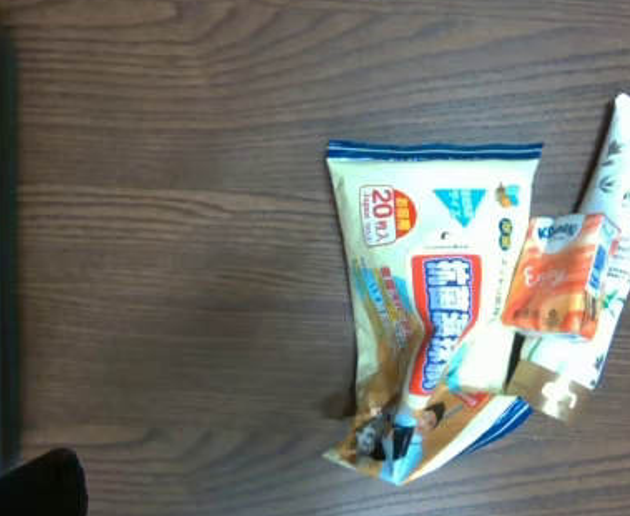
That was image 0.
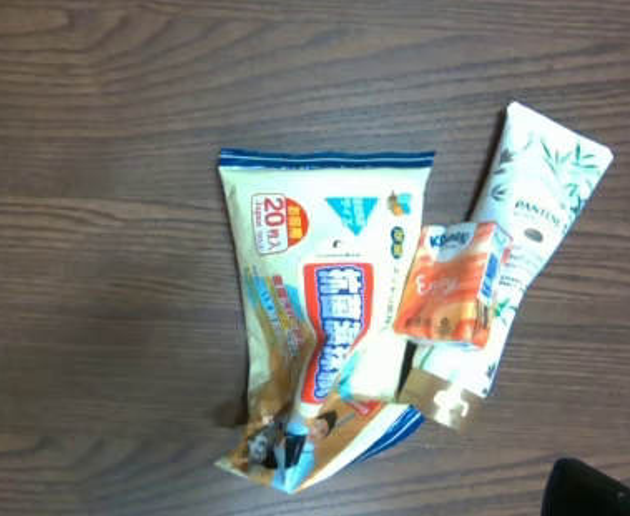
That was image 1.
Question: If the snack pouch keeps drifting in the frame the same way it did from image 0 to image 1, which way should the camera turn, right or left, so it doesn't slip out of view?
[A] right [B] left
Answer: B

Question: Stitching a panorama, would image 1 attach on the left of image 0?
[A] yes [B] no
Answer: B

